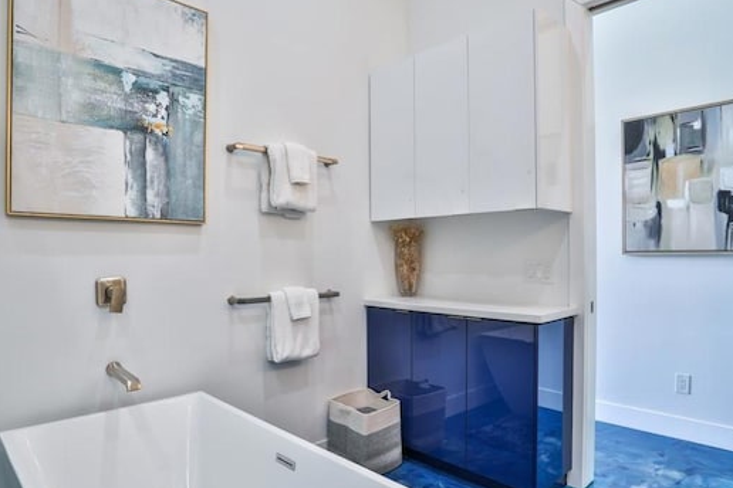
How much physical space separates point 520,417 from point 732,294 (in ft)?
5.34

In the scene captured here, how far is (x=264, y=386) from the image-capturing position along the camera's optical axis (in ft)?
7.58

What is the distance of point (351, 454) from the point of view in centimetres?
239

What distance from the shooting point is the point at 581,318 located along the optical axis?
2209mm

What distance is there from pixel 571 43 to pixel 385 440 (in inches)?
86.3

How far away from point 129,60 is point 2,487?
1633mm

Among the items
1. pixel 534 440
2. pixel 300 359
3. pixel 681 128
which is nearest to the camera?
pixel 534 440

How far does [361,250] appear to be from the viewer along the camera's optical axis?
9.10 feet

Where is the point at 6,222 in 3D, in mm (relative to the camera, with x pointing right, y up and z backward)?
(-1236, 73, -1643)

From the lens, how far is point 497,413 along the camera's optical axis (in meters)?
2.12

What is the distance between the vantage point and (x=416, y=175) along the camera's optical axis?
259 cm

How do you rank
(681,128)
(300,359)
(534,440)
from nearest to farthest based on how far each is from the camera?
(534,440)
(300,359)
(681,128)

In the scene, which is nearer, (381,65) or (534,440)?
(534,440)

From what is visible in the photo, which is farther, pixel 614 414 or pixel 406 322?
pixel 614 414

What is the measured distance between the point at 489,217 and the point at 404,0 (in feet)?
5.16

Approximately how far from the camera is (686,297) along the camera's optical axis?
2814 millimetres

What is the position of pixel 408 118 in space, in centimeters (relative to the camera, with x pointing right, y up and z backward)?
(24, 70, -264)

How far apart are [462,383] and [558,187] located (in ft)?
3.45

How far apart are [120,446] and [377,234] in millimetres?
1714

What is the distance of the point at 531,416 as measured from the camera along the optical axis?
199cm

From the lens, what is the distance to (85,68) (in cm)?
180

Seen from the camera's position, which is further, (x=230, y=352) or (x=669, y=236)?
(x=669, y=236)

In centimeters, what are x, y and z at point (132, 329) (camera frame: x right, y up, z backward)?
(-94, -35, -190)
